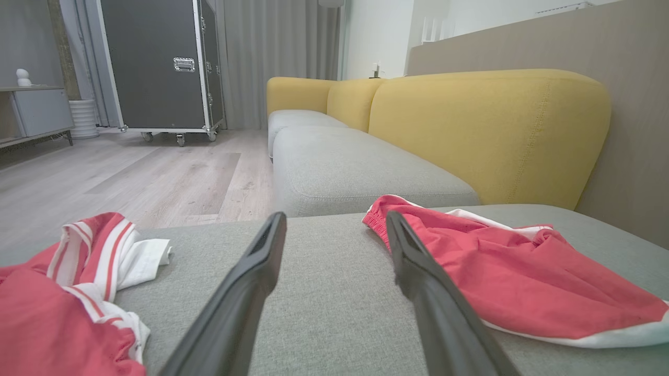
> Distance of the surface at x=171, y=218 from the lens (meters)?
1.108 meters
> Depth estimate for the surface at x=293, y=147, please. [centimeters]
101.1 centimeters
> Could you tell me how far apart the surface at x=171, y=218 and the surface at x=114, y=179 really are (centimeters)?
70.4 centimeters
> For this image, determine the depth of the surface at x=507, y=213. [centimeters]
49.5 centimeters
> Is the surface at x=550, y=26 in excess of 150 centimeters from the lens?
no
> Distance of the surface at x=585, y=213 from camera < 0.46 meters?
no
